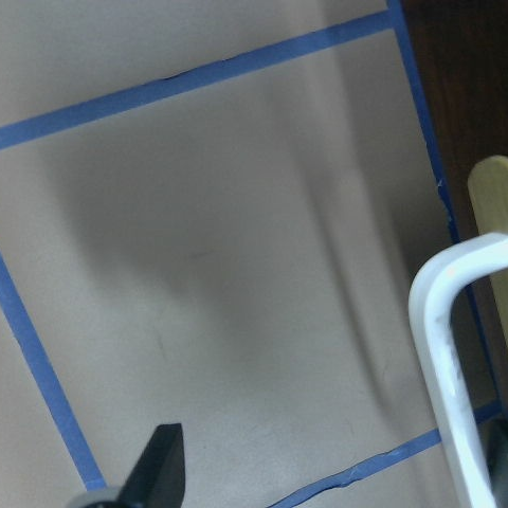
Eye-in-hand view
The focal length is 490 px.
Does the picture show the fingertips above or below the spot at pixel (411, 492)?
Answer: above
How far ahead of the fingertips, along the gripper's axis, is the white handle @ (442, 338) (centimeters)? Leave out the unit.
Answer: 1.1
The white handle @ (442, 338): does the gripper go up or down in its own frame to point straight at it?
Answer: up
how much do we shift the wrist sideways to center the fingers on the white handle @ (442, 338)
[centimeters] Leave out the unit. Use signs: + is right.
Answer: 3.9
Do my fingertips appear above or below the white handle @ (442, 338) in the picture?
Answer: below
